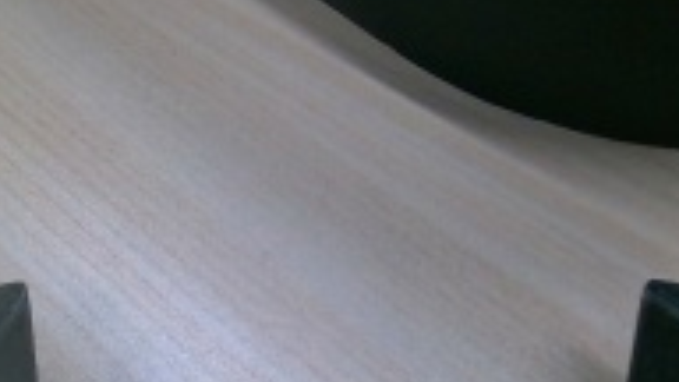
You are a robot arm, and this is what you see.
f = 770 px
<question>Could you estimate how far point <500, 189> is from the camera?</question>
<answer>roughly 12.3 cm</answer>
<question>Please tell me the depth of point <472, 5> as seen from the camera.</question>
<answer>roughly 12.2 cm</answer>
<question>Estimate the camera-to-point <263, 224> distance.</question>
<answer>roughly 11.6 cm</answer>
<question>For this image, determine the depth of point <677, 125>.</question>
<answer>roughly 12.7 cm</answer>
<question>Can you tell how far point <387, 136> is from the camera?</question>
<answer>roughly 12.8 cm</answer>
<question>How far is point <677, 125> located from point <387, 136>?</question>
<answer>roughly 4.5 cm</answer>
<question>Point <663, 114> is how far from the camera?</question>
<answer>roughly 12.5 cm</answer>
